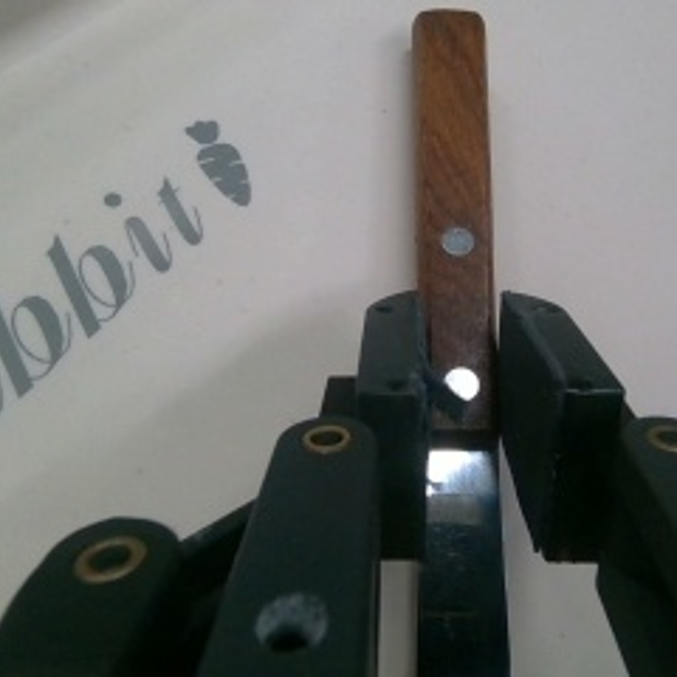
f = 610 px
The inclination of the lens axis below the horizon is 66 degrees.
